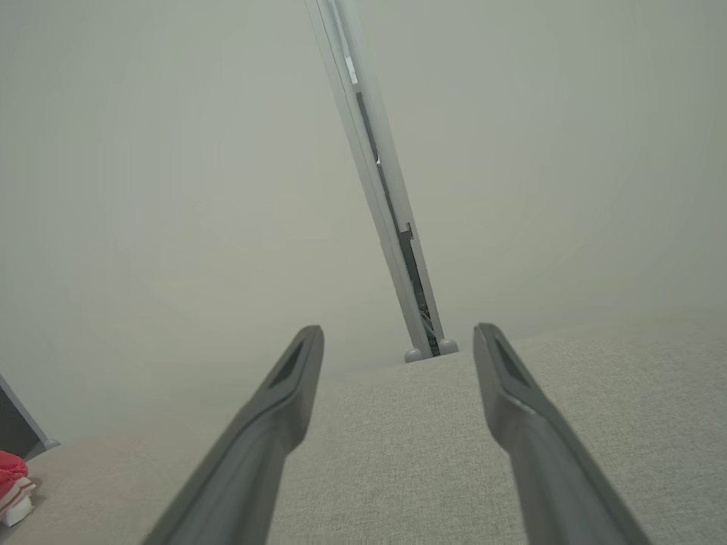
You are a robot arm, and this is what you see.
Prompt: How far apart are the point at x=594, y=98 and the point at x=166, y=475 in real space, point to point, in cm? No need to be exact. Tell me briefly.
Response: The straight-line distance between the point at x=594, y=98 and the point at x=166, y=475 is 80cm.

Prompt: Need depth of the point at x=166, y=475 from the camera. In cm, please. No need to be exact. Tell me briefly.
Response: In this image, the depth of the point at x=166, y=475 is roughly 39cm.

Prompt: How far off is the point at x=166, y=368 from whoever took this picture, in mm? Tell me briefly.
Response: Measured from the camera, the point at x=166, y=368 is 830mm away.

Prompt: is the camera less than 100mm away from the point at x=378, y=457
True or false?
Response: False

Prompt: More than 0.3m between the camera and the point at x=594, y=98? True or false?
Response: True

